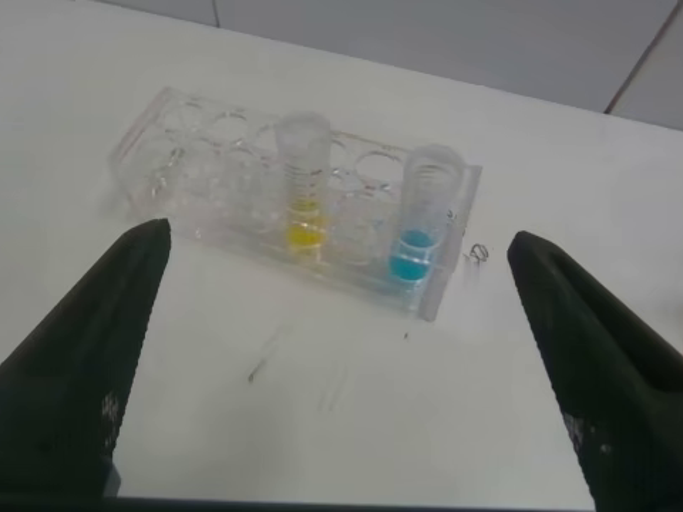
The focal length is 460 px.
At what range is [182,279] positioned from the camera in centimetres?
33.4

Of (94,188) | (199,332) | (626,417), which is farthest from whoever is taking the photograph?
(94,188)

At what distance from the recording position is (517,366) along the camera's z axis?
31.1 centimetres

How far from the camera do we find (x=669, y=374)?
8.3 centimetres

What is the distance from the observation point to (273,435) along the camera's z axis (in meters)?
0.280

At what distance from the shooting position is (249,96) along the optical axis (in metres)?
0.440

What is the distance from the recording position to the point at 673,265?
0.358 m

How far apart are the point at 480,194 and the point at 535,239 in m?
0.283

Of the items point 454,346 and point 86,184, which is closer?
point 454,346

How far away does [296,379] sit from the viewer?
0.982 ft

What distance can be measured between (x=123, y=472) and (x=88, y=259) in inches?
6.35

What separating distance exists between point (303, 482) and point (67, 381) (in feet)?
0.733

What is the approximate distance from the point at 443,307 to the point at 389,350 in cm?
5.1

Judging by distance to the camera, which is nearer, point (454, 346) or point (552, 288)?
point (552, 288)

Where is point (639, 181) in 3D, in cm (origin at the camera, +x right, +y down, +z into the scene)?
(24.2, -6.1, 39.9)

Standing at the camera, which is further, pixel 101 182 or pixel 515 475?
pixel 101 182

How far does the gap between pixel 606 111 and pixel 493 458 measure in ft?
1.088

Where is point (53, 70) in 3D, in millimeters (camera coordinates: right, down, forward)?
(-300, -194, 455)

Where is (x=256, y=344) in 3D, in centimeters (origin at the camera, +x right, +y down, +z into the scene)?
(-5.8, 6.1, 31.0)

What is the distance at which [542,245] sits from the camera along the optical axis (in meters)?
0.113

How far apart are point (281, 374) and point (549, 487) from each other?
171mm

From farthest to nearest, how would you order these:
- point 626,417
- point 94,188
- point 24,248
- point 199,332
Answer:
1. point 94,188
2. point 24,248
3. point 199,332
4. point 626,417

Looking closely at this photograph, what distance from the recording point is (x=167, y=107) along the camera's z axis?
1.404 feet
